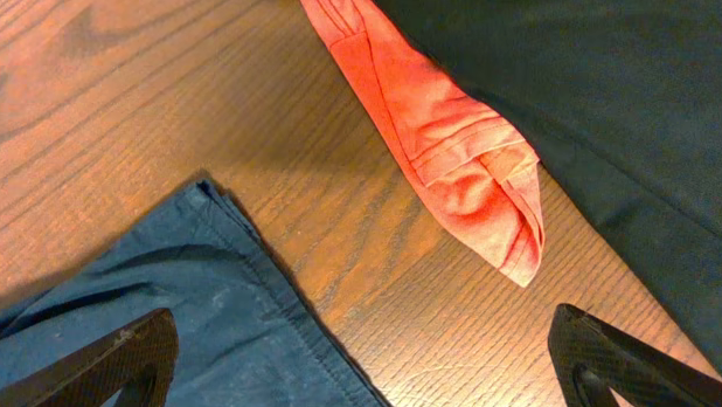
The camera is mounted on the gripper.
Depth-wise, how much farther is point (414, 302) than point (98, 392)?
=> 157 mm.
